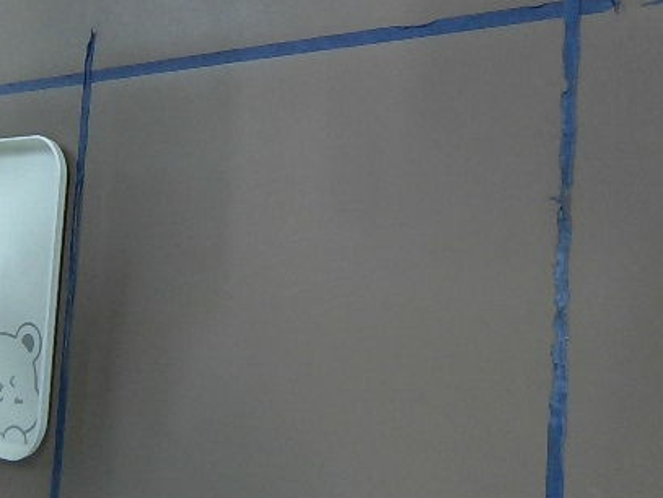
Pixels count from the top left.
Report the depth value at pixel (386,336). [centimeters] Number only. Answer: 46.7
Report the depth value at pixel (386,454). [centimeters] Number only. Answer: 46.1
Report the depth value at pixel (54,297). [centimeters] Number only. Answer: 63.1
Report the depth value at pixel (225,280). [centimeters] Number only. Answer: 54.0
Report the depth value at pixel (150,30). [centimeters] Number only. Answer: 60.1
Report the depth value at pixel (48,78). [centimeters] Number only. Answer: 66.3
